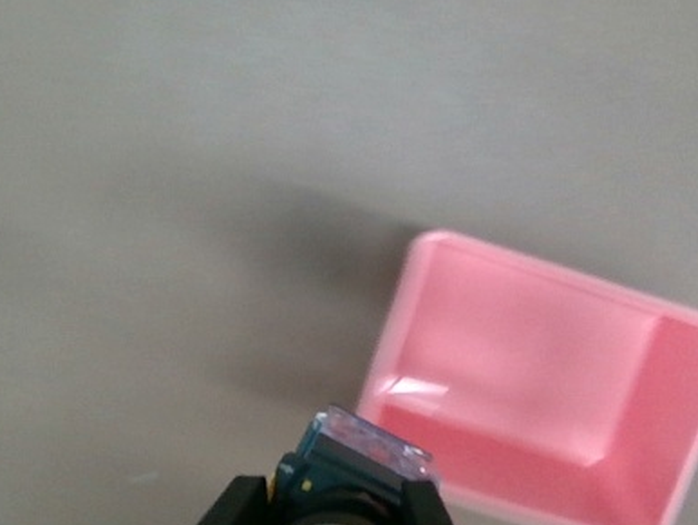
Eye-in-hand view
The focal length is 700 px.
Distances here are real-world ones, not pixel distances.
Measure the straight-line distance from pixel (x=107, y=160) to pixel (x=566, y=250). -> 9.3 in
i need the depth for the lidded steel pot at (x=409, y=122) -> The camera can't see the lidded steel pot from here.
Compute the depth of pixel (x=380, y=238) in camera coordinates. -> 14.0 in
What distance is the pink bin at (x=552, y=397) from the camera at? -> 14.3 in
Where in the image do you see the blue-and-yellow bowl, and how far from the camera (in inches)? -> No blue-and-yellow bowl in view, so I can't say.
